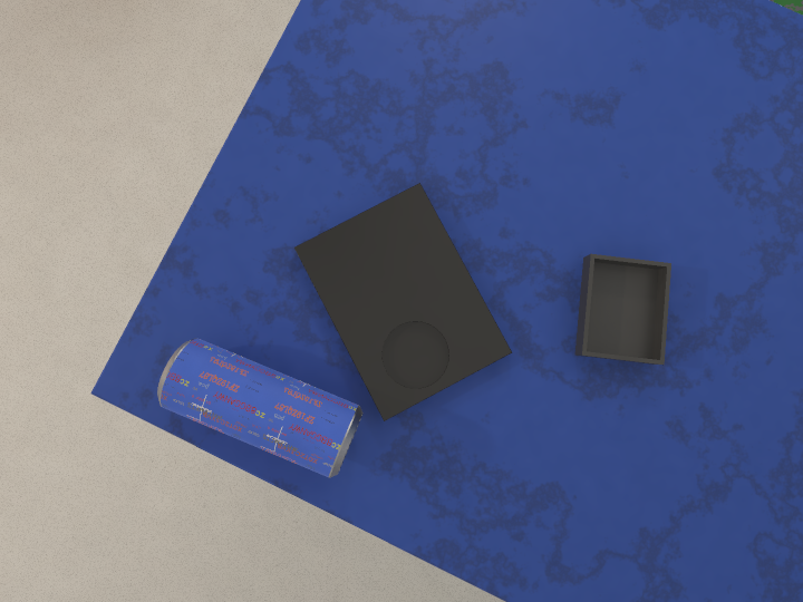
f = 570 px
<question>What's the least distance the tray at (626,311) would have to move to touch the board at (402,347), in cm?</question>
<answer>5.0 centimetres</answer>
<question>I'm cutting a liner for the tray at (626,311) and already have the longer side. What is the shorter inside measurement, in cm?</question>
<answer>5.4 centimetres</answer>
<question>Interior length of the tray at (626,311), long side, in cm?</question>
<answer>7.0 centimetres</answer>
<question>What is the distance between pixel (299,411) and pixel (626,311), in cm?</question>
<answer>25.4 centimetres</answer>
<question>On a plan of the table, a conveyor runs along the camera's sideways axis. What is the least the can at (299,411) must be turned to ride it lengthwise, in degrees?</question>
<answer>22°</answer>
